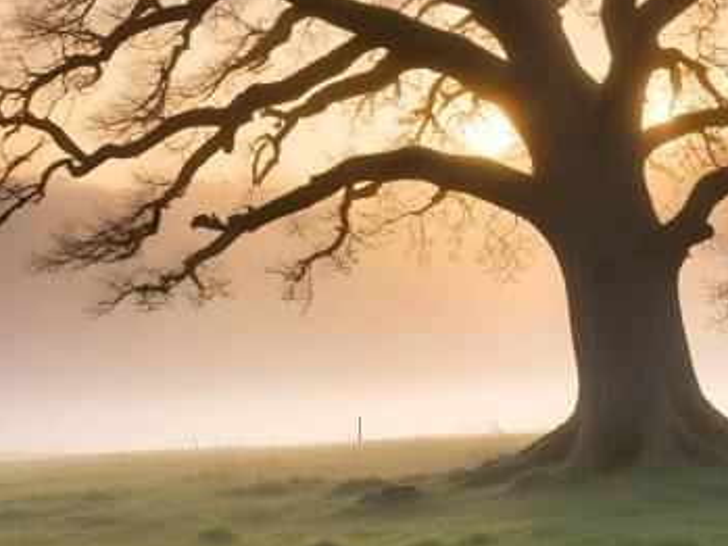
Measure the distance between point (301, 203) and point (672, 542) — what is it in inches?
403

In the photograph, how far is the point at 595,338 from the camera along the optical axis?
24044 millimetres

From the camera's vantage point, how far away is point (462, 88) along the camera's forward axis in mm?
28313

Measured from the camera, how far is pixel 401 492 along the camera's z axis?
22.9m

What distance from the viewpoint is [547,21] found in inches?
989

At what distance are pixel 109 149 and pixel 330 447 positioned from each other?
18.2 metres

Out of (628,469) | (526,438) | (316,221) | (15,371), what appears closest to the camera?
(628,469)

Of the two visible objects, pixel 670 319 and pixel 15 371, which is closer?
pixel 670 319

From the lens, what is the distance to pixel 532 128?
25.1 metres

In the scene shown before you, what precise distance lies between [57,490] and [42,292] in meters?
50.9

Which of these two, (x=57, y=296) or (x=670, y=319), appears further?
(x=57, y=296)

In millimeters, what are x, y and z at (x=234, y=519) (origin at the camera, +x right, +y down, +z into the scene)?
(-2129, 4093, 22466)

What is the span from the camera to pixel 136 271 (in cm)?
2327

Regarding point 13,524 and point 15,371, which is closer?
point 13,524

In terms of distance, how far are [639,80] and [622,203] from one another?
254 centimetres

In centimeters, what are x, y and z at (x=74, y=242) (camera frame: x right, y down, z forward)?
(-501, -54, 2333)

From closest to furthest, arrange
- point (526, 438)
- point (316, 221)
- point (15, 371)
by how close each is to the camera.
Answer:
point (316, 221)
point (526, 438)
point (15, 371)

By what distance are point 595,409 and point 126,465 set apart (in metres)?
16.5

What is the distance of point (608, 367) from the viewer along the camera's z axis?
23.8m

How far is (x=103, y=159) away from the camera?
2335cm

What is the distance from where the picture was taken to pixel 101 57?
911 inches

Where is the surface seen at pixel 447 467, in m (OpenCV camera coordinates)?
(1.76, 4.07, 27.87)

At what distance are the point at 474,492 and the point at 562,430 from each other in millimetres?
2803
